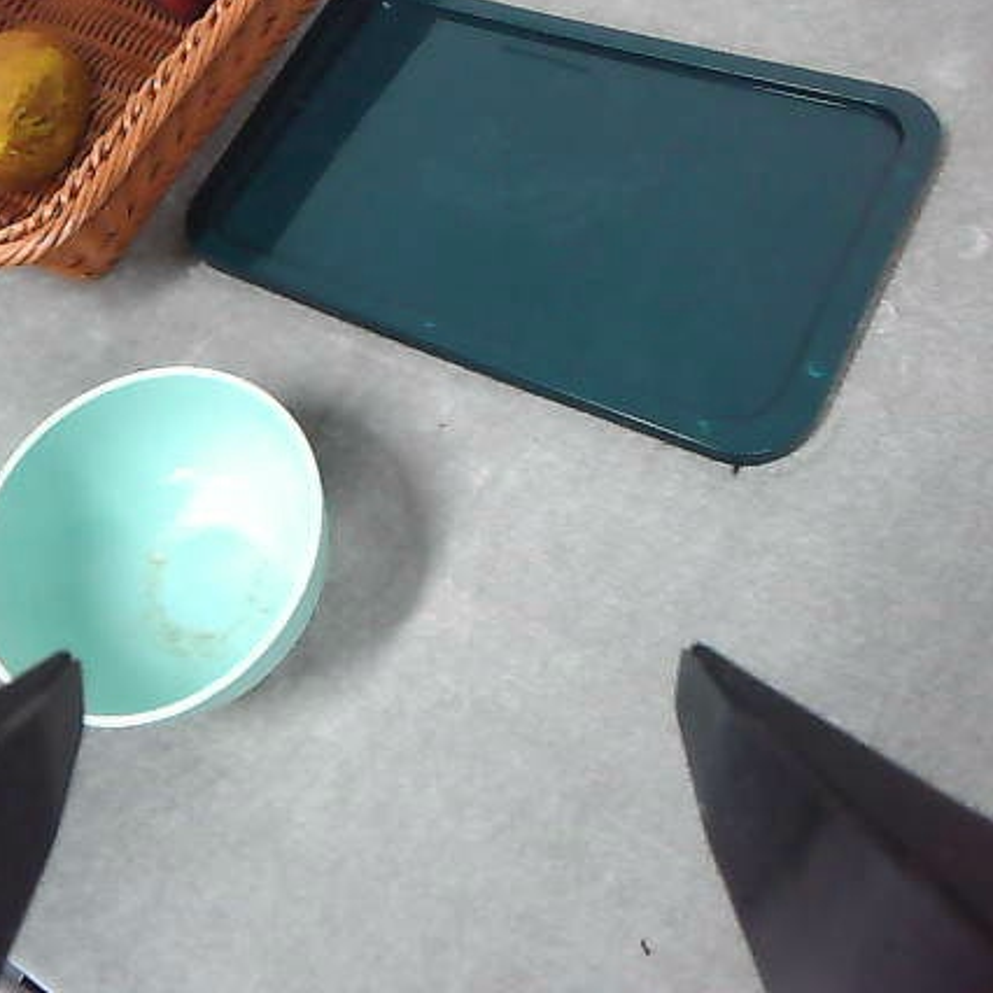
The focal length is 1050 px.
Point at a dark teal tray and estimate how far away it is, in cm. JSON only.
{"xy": [572, 201], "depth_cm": 41.4}
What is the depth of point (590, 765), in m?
0.32
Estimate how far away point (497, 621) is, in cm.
35.1
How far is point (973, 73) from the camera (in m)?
0.40
